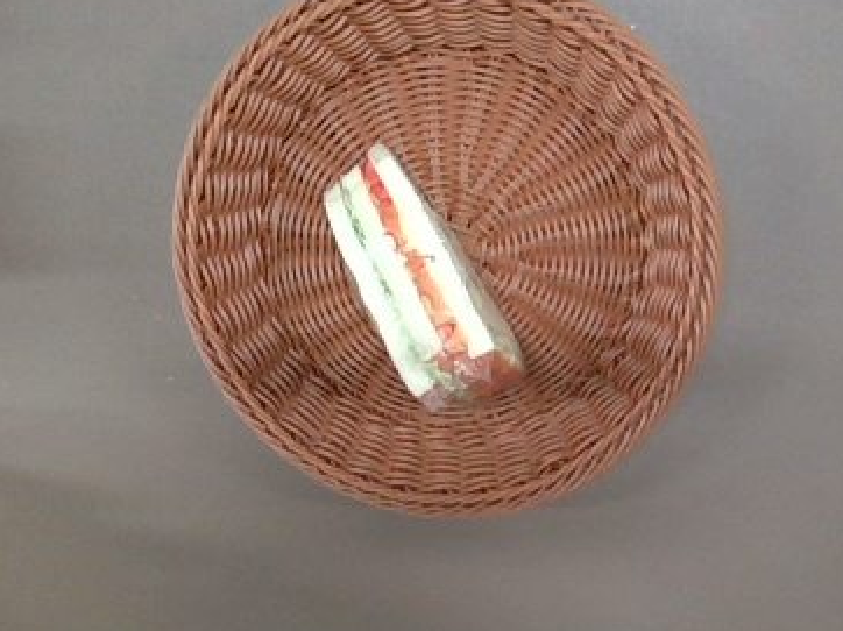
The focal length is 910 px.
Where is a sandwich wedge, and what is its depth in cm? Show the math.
Location: (424, 282)
Opposite edges: (366, 310), (461, 251)
Size in the image = sqrt((461 - 366)**2 + (310 - 251)**2) = 112 px
Real size ~ 5.5 cm
Depth = focal length * real size / size in the image = 910 * 5.5 / 112 = 44.7 cm
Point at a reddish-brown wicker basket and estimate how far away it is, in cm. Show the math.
Location: (278, 415)
Opposite edges: (183, 303), (708, 172)
Size in the image = sqrt((708 - 183)**2 + (303 - 172)**2) = 541 px
Real size ~ 28.9 cm
Depth = focal length * real size / size in the image = 910 * 28.9 / 541 = 48.6 cm
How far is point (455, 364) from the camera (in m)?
0.425
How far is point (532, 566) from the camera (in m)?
0.598
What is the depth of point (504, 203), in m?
0.507
